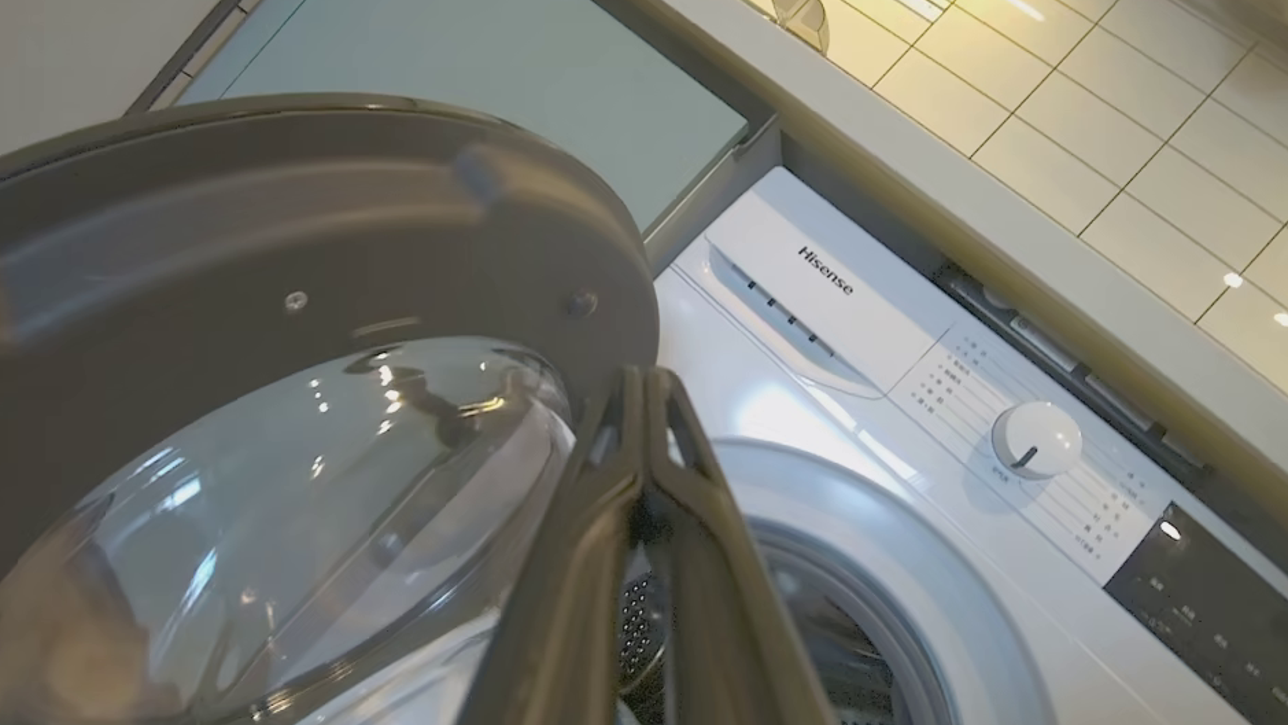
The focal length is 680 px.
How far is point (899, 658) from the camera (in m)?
0.473
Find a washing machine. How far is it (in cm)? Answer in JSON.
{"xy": [1117, 659], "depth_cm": 42.6}
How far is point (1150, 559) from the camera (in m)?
0.435
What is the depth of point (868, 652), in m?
0.488
